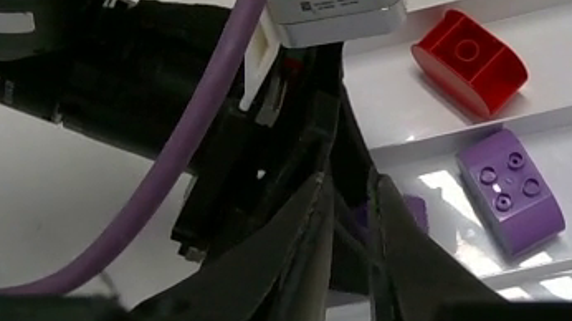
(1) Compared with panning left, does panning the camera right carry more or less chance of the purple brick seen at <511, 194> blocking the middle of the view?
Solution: More
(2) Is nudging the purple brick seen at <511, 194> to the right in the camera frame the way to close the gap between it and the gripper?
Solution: No
